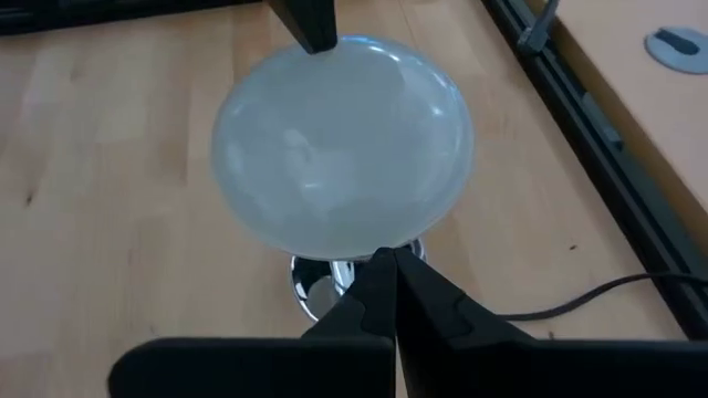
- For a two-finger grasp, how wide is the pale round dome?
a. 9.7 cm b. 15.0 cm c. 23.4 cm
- a
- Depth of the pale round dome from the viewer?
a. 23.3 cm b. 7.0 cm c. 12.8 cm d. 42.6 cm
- c
